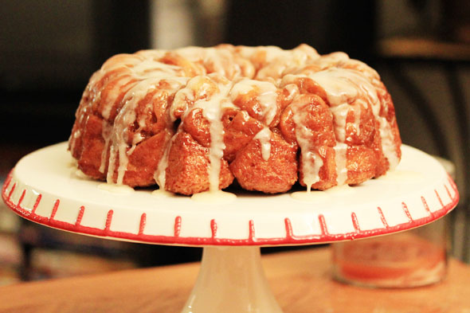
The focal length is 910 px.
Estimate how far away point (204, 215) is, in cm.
61.9
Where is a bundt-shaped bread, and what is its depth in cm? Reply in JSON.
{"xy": [234, 121], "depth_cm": 67.3}
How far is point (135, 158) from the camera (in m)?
0.689
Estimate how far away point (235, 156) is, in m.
0.682
